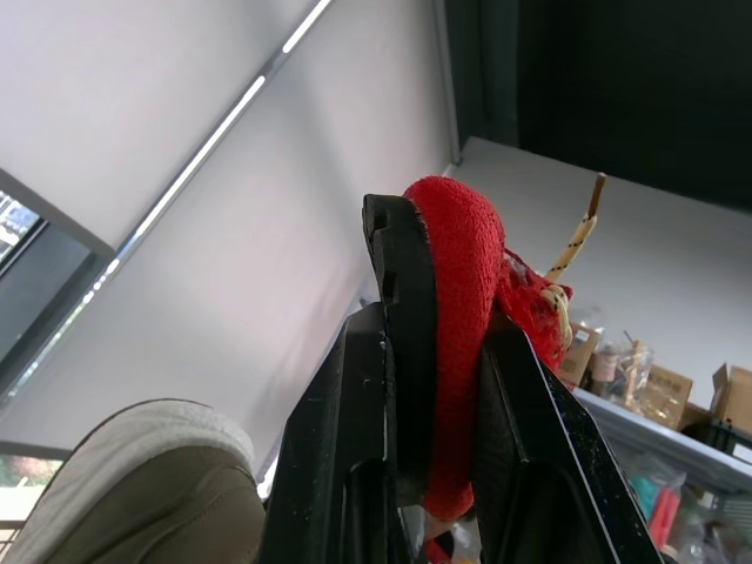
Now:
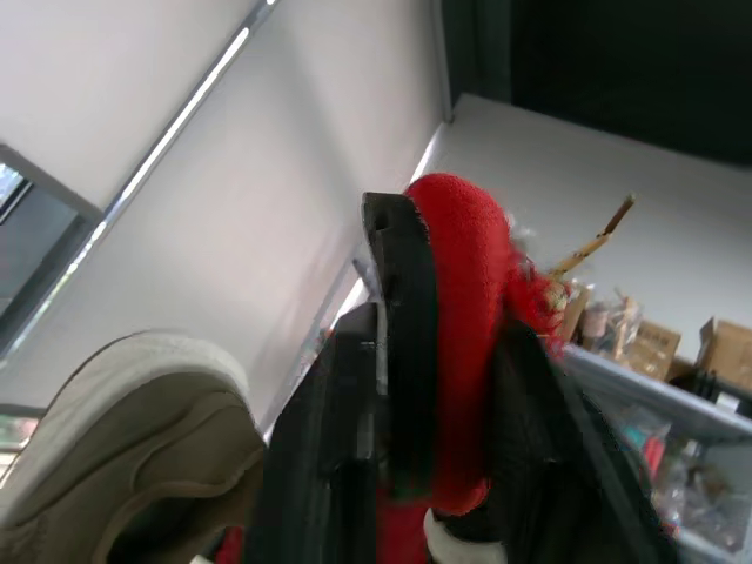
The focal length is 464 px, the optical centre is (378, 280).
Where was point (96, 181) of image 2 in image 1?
[111, 220]
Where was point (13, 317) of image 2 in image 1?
[21, 354]
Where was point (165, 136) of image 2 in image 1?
[180, 177]
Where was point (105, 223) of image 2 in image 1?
[117, 261]
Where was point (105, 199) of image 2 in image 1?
[118, 238]
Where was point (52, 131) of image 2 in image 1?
[71, 172]
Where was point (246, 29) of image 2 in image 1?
[262, 77]
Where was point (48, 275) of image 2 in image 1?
[58, 312]
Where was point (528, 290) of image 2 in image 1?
on the gripper
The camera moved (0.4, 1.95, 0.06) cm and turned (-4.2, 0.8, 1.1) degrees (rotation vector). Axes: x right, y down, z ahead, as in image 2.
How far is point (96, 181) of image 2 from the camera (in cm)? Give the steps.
Same point in image 1: (111, 220)
Lens distortion: small
Corrected for the turn = (111, 220) rotated by (4.2, -0.8, -1.1) degrees = (98, 190)
Parallax in y = 190 − 181 = 9 px, too small to triangulate
Depth ≈ 95.4 cm
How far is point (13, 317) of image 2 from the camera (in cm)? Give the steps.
Same point in image 1: (21, 354)
Lens distortion: too large to triangulate
Depth ≈ 83.2 cm
